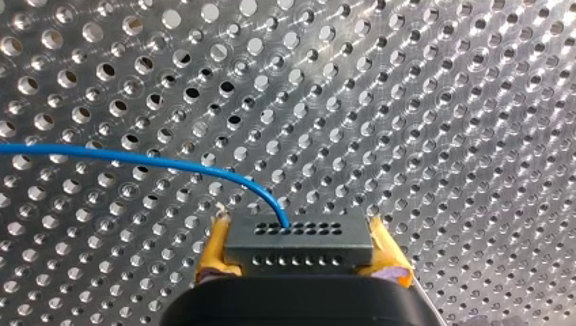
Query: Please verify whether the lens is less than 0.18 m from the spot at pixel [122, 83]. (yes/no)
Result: No.
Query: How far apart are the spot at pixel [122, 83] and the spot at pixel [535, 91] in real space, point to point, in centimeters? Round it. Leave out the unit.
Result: 25
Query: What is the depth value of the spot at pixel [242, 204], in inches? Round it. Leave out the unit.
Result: 10
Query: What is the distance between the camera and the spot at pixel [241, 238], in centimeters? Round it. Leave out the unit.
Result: 12
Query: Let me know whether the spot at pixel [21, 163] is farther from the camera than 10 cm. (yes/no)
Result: Yes.
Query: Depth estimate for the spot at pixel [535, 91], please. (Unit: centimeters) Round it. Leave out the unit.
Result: 26
